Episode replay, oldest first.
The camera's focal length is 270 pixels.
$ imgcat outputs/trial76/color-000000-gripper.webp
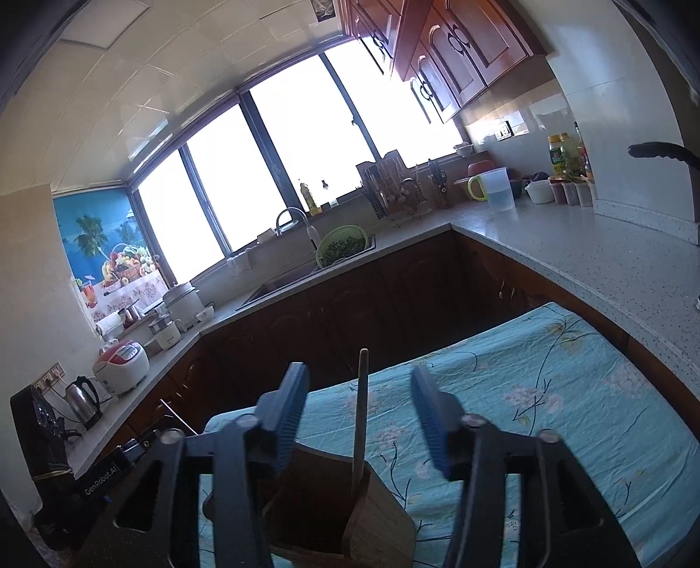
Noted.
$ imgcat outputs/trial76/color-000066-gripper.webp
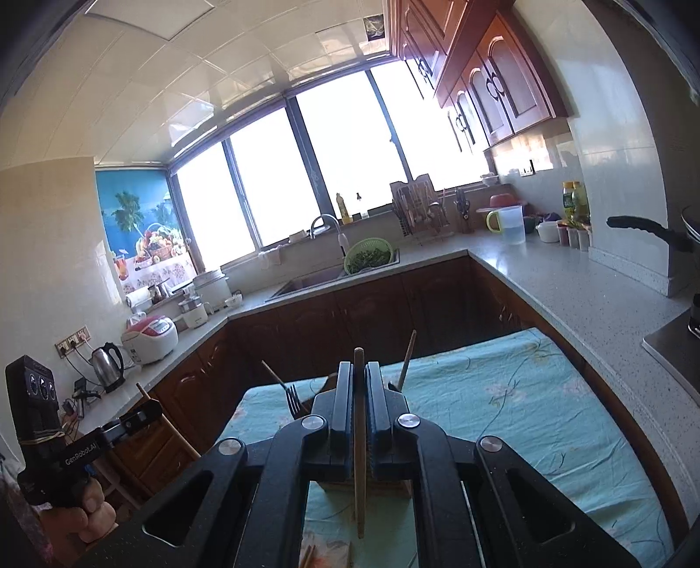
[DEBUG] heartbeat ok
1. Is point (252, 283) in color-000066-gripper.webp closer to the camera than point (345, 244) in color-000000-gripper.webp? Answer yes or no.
No
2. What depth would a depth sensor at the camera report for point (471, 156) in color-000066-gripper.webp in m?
1.56m
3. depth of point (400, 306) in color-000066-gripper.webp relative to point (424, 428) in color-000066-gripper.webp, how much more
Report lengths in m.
1.30m
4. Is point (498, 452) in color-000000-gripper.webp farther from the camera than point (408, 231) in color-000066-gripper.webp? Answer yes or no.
No
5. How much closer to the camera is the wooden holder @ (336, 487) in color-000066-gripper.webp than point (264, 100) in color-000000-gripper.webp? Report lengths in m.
1.14m
